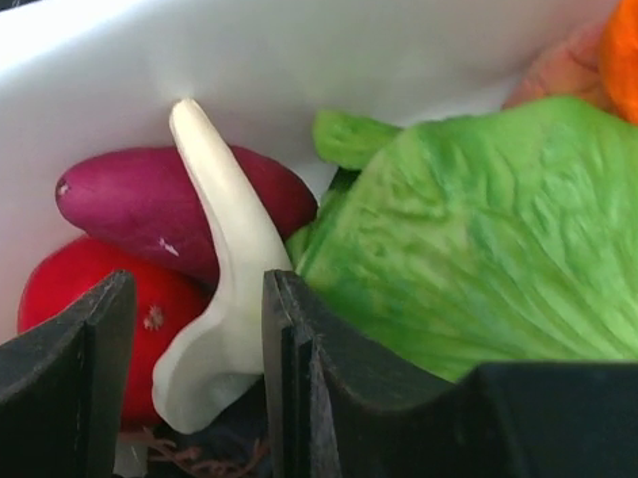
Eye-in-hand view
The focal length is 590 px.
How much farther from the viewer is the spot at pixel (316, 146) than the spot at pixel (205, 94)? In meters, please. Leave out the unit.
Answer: 0.027
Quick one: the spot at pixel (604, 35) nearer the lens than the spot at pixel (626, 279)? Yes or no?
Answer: No
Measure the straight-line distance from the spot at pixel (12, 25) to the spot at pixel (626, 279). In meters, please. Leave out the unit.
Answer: 0.139
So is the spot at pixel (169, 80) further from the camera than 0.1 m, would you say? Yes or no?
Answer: Yes
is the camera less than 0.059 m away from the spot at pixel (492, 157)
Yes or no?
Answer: No
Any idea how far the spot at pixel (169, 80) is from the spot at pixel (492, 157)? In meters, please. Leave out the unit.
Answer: 0.079
